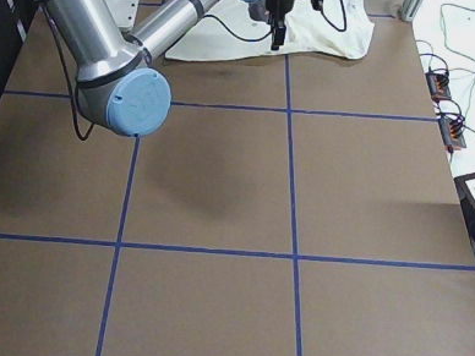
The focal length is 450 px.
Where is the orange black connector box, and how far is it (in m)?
(437, 82), 1.383 m
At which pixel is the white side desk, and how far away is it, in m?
(462, 11), 1.621 m
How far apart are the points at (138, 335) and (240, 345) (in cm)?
20.6
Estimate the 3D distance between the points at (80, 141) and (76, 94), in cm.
40.5
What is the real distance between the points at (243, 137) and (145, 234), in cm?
35.5
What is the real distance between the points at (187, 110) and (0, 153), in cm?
49.4
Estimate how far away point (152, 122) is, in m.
0.749
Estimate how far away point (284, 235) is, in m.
1.035
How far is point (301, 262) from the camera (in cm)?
100.0
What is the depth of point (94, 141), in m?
1.177
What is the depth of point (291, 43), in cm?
135.1
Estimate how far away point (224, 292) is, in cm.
96.1
